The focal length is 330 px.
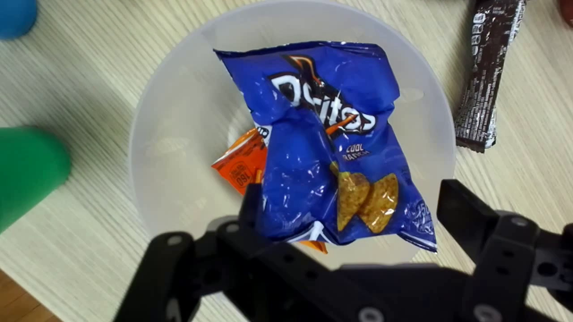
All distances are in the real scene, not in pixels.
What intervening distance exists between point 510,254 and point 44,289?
1.214 feet

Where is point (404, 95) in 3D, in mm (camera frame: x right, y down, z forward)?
(75, -41, 215)

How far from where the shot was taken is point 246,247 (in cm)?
10.0

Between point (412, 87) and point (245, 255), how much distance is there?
0.16 m

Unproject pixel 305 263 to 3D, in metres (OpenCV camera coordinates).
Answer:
(0.004, 0.028, 0.087)

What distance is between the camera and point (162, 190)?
8.55 inches

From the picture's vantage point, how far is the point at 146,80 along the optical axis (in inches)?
10.36

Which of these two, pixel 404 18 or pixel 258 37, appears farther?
pixel 404 18

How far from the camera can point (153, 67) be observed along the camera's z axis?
0.26m

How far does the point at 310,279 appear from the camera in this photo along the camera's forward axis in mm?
81

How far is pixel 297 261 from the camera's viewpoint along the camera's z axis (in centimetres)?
8.8

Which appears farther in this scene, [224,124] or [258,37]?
[224,124]

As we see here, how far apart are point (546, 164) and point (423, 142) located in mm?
177

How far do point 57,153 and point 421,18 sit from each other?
31.0cm

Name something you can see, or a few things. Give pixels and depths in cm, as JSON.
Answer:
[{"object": "dark-wrapped bar", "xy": [488, 76], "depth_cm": 25.2}, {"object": "orange bag", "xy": [243, 164], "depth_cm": 24.9}]

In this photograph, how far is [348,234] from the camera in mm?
177

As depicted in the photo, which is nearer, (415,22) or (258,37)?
(258,37)

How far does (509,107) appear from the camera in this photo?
0.29 m
